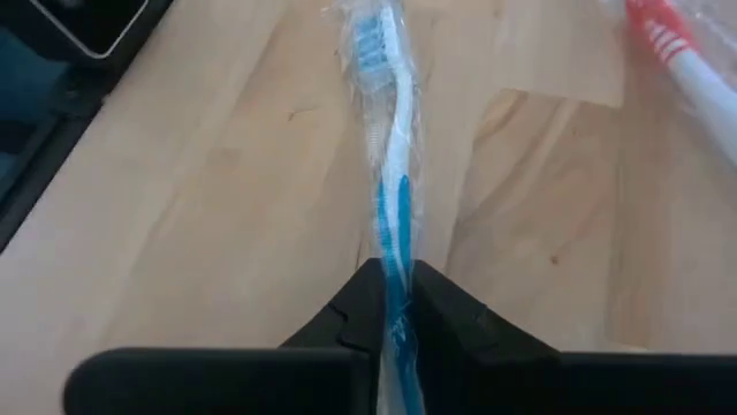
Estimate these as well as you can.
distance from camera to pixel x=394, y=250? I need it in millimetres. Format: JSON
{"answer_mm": 107}
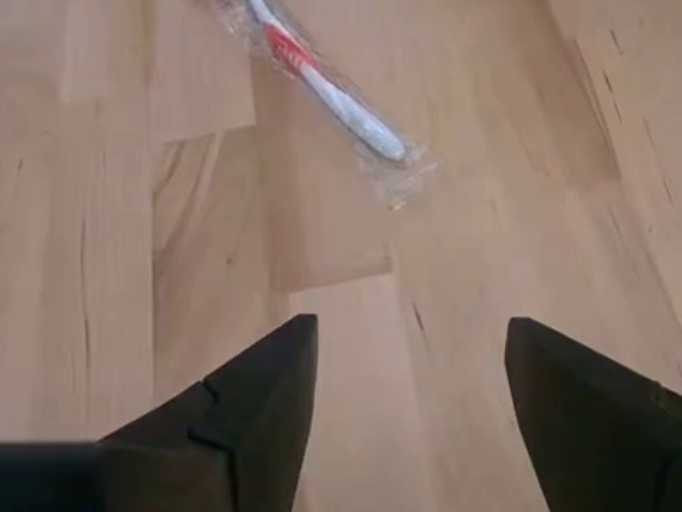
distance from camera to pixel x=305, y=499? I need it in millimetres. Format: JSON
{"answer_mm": 179}
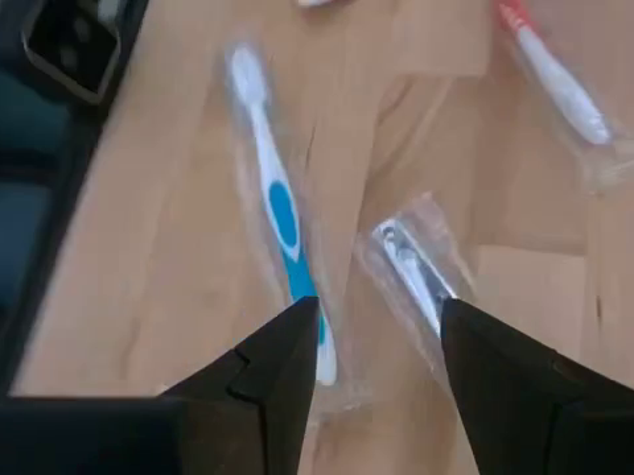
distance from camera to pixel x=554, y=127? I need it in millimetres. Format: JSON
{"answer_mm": 175}
